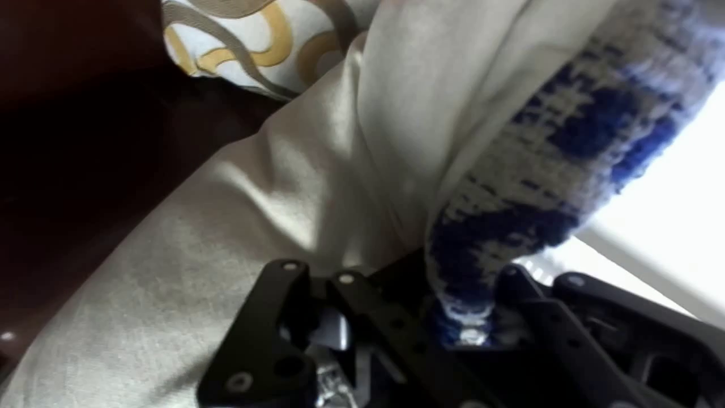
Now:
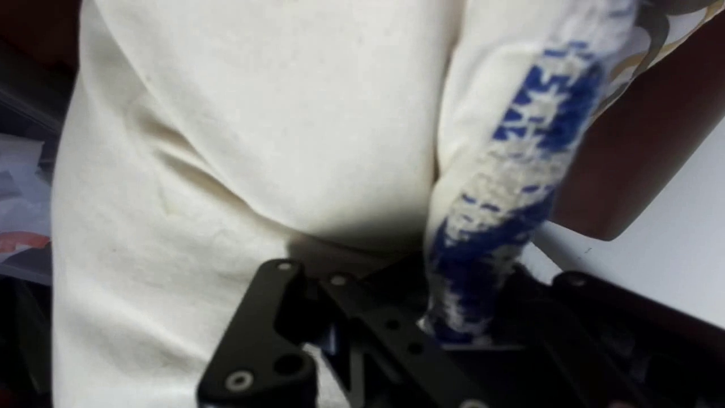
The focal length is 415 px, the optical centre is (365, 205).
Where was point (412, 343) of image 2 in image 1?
on the gripper
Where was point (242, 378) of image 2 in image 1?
on the gripper
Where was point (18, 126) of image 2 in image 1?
out of view
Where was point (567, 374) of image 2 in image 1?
on the gripper
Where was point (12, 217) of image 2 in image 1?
out of view
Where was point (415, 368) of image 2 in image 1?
on the gripper
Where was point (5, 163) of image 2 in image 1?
out of view
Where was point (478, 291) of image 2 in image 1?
on the gripper
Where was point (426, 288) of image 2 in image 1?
on the gripper
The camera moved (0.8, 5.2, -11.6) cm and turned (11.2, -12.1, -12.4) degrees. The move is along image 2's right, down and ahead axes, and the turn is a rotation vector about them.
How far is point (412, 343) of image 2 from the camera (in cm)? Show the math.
Match in image 1: it moves with the camera, so can't triangulate
Estimated depth ≈ 9.0 cm
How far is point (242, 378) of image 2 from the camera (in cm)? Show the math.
Match in image 1: it moves with the camera, so can't triangulate
Estimated depth ≈ 8.4 cm
